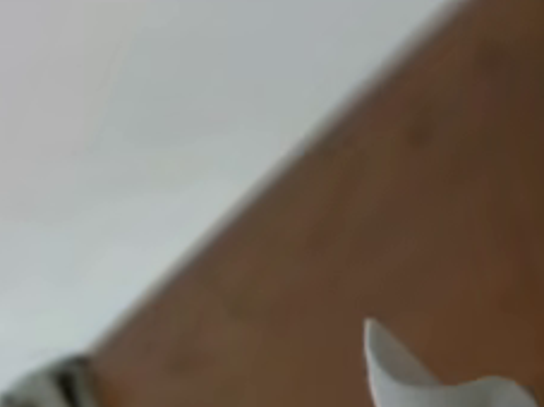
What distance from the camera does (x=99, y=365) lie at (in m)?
0.908

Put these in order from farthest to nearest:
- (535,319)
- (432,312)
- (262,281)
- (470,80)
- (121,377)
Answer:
(121,377) → (262,281) → (470,80) → (432,312) → (535,319)

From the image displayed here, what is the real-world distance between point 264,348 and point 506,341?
256 millimetres

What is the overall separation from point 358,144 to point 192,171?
0.160 m

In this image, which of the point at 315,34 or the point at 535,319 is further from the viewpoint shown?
the point at 315,34

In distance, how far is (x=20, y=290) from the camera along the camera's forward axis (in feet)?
2.732

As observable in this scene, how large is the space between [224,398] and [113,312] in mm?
197

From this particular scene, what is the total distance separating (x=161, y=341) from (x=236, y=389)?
13.1 centimetres

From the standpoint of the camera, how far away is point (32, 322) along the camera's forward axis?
0.868 m

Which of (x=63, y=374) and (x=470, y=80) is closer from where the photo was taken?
(x=470, y=80)

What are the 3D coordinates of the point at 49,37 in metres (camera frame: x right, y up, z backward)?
(-0.163, 0.125, -0.658)

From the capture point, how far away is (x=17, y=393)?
3.015 feet

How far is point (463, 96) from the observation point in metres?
0.682

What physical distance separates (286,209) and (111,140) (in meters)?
0.171

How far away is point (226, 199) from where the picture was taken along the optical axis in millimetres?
821

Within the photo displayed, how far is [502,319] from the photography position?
0.571 meters

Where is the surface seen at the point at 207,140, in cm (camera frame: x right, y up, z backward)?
(-5.5, 5.7, -76.2)

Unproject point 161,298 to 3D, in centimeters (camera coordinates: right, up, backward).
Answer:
(-11.3, -10.3, -87.5)

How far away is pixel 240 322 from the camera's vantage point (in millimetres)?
776

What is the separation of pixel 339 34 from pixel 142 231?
278 mm

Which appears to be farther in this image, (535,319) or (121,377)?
(121,377)

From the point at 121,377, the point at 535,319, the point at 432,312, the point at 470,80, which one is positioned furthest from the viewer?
the point at 121,377

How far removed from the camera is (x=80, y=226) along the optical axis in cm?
79.3
